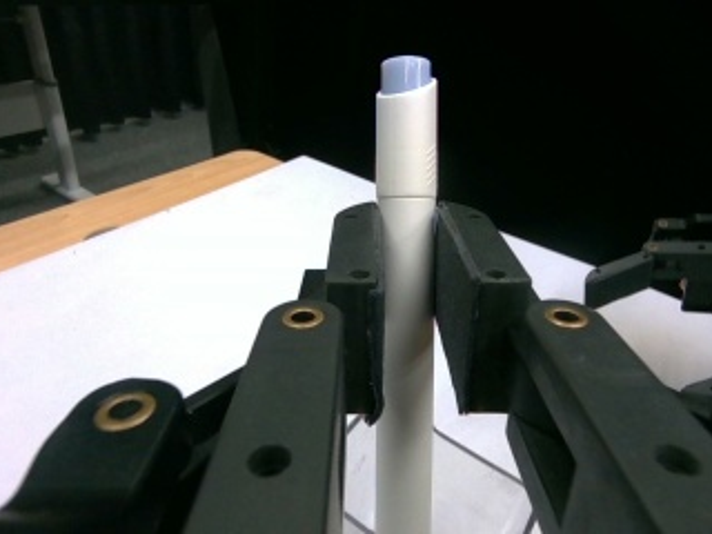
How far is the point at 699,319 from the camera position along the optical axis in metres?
0.40

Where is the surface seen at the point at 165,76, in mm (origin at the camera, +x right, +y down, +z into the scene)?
(-940, -943, 2419)

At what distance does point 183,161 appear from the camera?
2117 mm

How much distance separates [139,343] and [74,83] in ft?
7.22

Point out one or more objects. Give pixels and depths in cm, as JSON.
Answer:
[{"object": "white pen", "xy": [406, 156], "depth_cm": 9.7}]

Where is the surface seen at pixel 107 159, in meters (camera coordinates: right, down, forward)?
(-1.054, -0.459, 2.087)

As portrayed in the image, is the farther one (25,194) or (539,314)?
(25,194)

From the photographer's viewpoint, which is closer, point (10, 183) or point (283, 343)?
point (283, 343)

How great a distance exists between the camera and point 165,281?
0.37 metres

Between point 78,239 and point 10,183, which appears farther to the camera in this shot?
point 10,183

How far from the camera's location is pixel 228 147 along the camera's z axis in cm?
148.8

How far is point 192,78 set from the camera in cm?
255.5

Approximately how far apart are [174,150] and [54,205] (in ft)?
2.12

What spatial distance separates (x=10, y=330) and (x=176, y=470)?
324mm

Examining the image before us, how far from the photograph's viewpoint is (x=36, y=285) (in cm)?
35.1

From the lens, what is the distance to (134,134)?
7.643ft

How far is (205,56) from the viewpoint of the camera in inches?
55.08

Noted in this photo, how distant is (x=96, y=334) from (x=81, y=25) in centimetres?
219.0
